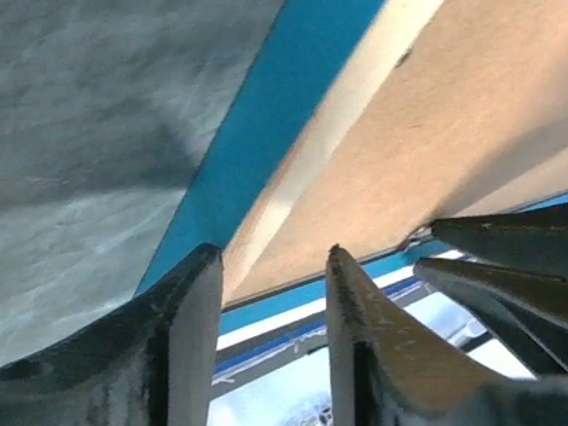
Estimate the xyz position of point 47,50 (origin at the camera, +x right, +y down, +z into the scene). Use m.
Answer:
(-0.038, -0.026, 0.098)

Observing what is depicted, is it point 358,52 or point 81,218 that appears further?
point 81,218

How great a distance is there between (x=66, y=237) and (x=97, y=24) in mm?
64

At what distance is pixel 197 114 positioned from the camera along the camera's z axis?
5.22 inches

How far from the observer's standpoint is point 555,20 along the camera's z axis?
165 mm

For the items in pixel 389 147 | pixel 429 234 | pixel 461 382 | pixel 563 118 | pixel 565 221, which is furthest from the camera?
pixel 429 234

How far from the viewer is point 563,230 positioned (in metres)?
0.22

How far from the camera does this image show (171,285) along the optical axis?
11.2 cm

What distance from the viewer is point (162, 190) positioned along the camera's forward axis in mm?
152

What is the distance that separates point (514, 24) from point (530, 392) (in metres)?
0.14

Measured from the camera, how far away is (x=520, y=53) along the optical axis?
0.17m

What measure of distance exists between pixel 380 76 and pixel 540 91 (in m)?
0.11

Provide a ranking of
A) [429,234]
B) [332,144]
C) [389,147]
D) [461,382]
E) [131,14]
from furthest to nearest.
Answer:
[429,234]
[389,147]
[332,144]
[131,14]
[461,382]

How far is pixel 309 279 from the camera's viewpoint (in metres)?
0.25

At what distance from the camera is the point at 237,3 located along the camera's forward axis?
4.34 inches

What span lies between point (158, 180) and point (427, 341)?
81mm

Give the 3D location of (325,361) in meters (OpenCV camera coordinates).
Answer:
(0.031, 0.108, 0.457)

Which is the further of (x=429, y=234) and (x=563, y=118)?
(x=429, y=234)

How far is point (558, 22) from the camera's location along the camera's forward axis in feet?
0.54

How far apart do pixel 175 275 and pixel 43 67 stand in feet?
0.14

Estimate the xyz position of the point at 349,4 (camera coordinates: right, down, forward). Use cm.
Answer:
(1.2, -3.7, 10.8)

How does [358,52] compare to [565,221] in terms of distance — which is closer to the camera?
[358,52]

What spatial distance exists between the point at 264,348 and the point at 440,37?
8.80 inches
